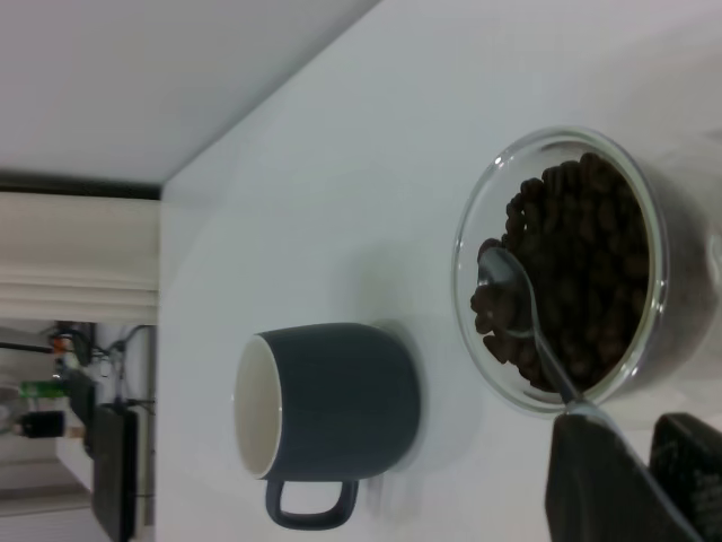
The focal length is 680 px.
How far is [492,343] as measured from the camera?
0.24 metres

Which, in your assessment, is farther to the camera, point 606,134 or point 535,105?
point 535,105

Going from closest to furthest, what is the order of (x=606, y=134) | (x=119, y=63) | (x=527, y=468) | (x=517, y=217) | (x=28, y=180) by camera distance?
1. (x=517, y=217)
2. (x=606, y=134)
3. (x=527, y=468)
4. (x=119, y=63)
5. (x=28, y=180)

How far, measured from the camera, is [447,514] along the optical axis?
372mm

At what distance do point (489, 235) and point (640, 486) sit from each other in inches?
6.05

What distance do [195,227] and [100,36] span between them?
0.30 meters

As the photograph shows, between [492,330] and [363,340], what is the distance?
0.17 metres

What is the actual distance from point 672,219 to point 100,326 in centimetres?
175.4

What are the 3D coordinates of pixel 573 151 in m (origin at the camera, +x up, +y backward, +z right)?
(0.039, -0.214, 0.067)

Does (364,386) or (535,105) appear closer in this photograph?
(535,105)

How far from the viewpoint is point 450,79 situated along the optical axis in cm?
38.6

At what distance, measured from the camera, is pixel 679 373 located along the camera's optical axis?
256 mm

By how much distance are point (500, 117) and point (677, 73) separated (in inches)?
3.89

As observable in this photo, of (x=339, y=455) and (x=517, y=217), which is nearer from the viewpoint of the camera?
(x=517, y=217)

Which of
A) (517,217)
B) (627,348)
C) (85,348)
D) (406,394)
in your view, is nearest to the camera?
(627,348)

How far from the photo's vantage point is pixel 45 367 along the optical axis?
271.1cm

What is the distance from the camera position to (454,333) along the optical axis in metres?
0.37

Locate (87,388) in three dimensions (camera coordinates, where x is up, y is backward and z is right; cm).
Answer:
(-30.4, -188.3, -73.0)

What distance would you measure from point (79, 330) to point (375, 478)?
174.6 centimetres

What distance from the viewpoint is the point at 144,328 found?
1.35 meters

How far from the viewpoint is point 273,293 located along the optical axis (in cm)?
59.6

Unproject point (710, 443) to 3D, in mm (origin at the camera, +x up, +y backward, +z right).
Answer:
(-26, -109, 56)

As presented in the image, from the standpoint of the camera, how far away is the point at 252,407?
400mm
